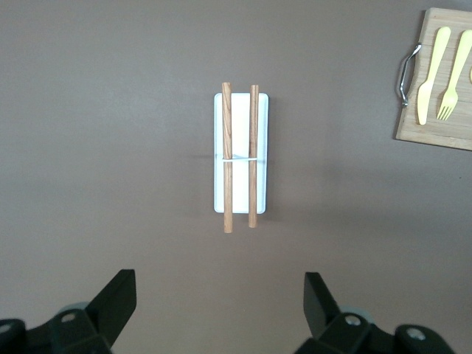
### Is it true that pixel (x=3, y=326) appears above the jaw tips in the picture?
No.

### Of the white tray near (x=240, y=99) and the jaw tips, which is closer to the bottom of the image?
The jaw tips are nearer the bottom of the image than the white tray near (x=240, y=99).

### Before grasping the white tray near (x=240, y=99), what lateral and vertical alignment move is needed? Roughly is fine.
It needs 13 mm to the right and 182 mm up.

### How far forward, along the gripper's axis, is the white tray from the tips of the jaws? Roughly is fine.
Still 406 mm.

